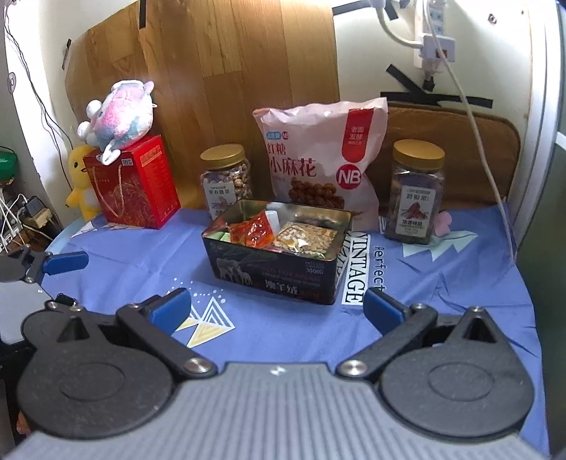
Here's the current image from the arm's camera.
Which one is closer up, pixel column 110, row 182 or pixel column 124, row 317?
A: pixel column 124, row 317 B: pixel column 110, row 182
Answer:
A
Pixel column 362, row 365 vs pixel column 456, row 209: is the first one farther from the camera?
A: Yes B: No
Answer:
B
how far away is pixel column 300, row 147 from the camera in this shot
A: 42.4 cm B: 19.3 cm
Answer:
A
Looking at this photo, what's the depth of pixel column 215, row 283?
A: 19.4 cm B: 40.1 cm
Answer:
B
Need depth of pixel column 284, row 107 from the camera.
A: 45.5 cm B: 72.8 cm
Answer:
A
